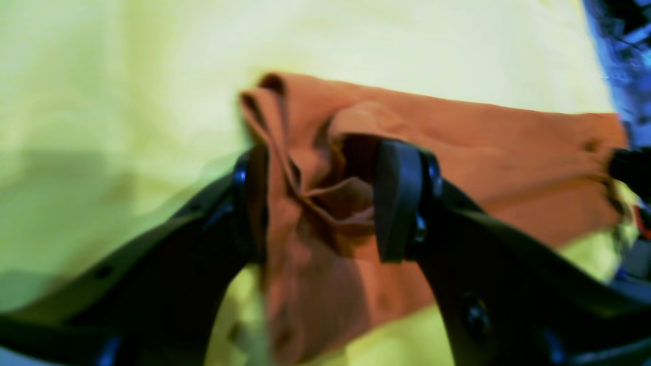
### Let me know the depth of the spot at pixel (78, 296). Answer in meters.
0.051 meters

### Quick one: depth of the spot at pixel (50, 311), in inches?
1.9 inches

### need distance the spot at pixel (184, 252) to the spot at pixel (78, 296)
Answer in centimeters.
2.2 centimeters

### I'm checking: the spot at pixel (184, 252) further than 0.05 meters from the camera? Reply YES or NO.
YES

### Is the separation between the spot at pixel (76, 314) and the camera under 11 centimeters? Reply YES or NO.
YES

